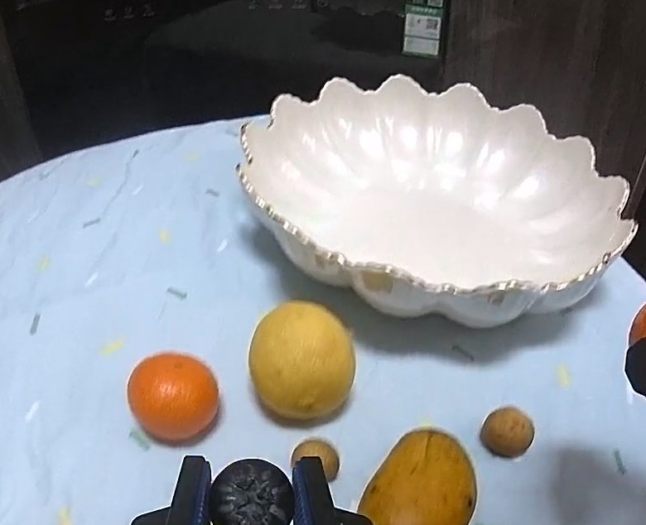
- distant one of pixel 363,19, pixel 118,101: pixel 118,101
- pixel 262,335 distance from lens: 24.7 centimeters
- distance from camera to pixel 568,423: 25.7 centimeters
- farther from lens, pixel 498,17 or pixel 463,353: pixel 498,17
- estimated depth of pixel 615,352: 29.8 centimeters
